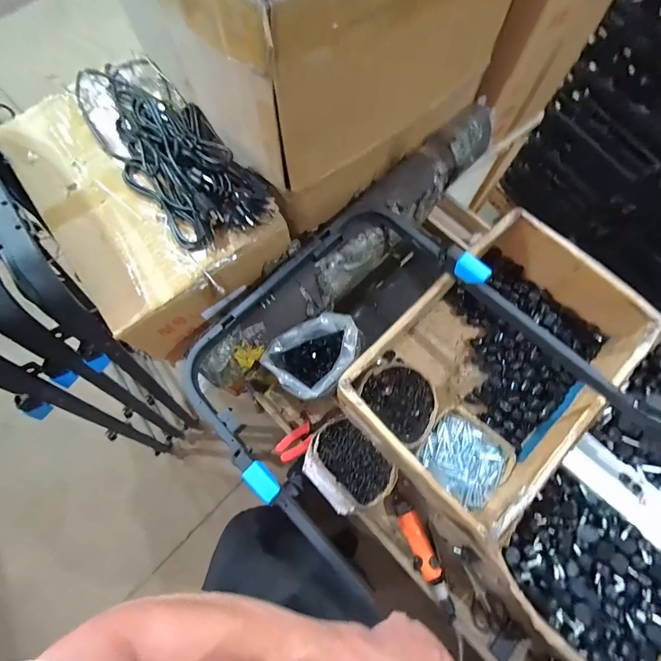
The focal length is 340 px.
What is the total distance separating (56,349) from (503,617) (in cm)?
96.1

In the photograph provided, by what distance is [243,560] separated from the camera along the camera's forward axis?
653 millimetres

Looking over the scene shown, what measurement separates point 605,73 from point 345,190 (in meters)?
1.121

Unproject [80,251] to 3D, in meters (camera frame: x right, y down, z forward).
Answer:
(-0.435, -0.136, 0.582)

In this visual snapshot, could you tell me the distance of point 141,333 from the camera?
56.8cm

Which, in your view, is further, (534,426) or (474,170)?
(474,170)

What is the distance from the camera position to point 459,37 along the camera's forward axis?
0.606 meters

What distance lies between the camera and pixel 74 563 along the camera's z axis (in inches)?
56.21

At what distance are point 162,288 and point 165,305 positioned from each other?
0.033m

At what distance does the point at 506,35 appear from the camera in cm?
64.7

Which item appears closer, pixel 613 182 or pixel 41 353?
pixel 41 353

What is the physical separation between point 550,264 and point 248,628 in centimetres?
79.6

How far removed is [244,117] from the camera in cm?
50.2

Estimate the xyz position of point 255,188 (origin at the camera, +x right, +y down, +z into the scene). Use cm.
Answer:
(-13.1, -24.9, 58.8)

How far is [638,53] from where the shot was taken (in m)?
1.000

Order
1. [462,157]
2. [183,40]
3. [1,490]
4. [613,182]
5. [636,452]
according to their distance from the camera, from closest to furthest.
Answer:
[183,40]
[636,452]
[462,157]
[613,182]
[1,490]

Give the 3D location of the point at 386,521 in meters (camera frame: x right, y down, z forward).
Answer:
(0.120, 0.408, 0.716)

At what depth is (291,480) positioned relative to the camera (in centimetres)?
124.2

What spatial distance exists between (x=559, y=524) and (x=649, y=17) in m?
1.418

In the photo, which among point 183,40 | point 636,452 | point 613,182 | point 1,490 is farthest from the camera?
point 1,490

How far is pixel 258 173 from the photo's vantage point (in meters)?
0.584

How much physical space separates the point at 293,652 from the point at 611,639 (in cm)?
56.8

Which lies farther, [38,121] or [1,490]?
[1,490]
